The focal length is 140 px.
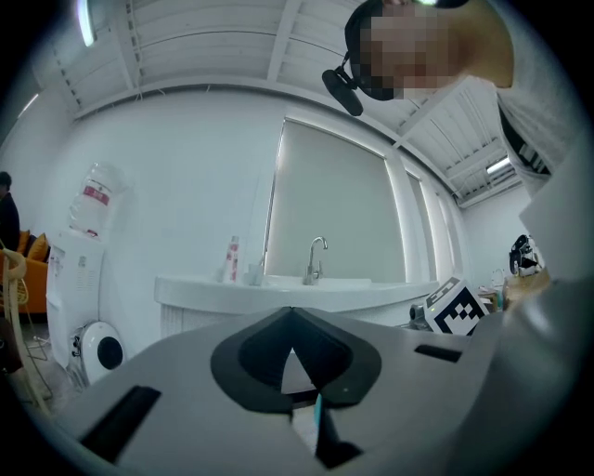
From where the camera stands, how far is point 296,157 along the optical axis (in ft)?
4.000

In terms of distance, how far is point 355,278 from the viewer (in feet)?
3.483

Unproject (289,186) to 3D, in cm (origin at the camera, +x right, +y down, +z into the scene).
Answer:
(-5.4, -43.0, 111.0)

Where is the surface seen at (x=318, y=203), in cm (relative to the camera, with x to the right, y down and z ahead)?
(19.4, -29.8, 114.5)

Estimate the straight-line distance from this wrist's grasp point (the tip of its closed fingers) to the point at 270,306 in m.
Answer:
0.152

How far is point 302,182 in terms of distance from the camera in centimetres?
115.6

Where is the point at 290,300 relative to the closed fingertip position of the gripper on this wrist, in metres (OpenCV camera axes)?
(-0.017, 0.065, 0.142)

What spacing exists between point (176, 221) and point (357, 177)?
1654 millimetres

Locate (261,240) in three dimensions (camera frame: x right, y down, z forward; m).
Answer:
(-0.193, 0.010, 0.767)

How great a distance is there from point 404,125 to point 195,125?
256.3cm

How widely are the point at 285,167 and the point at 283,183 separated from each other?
17.9cm

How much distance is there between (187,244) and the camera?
641 mm

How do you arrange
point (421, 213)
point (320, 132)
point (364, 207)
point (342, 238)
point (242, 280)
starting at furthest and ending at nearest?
point (421, 213), point (320, 132), point (364, 207), point (342, 238), point (242, 280)

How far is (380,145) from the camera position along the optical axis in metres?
1.560

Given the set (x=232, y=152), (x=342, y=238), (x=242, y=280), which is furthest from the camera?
(x=342, y=238)

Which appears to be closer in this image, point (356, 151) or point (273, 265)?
point (273, 265)

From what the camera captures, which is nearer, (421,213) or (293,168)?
(293,168)

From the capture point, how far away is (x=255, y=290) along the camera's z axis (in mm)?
236

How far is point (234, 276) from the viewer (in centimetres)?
55.7

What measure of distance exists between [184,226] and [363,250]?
132.4cm

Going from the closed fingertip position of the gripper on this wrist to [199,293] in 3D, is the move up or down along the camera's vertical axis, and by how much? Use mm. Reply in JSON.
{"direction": "down", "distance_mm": 39}

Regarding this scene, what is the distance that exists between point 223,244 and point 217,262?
103 mm

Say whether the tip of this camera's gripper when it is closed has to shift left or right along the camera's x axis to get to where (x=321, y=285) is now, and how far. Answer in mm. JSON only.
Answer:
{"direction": "right", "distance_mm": 145}

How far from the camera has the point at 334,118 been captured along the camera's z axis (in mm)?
1353

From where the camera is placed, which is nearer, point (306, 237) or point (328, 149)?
point (306, 237)

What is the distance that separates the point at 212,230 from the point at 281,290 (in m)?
0.642

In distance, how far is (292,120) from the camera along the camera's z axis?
4.407 feet
